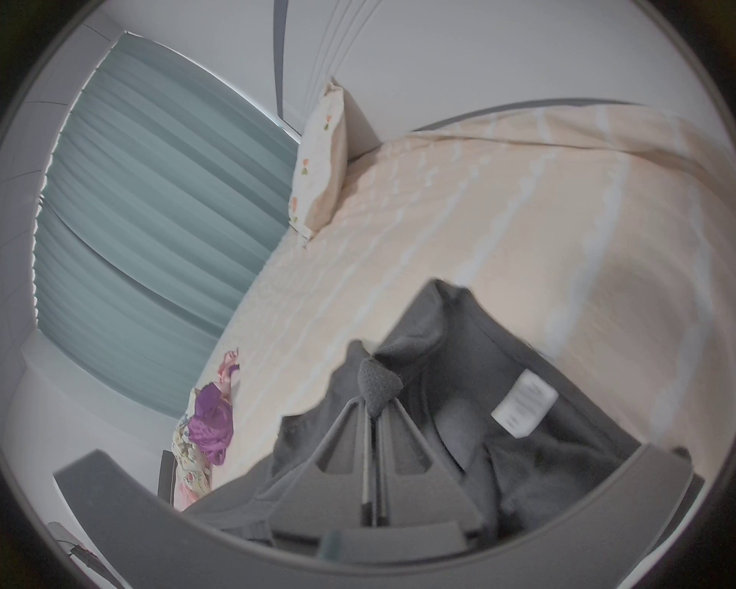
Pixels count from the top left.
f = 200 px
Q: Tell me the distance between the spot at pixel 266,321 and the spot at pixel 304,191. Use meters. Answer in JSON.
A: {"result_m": 0.349}
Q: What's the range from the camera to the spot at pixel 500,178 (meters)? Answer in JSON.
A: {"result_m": 0.165}
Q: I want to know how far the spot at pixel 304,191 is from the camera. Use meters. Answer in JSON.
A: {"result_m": 0.473}
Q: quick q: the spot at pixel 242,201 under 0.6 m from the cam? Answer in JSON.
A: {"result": false}
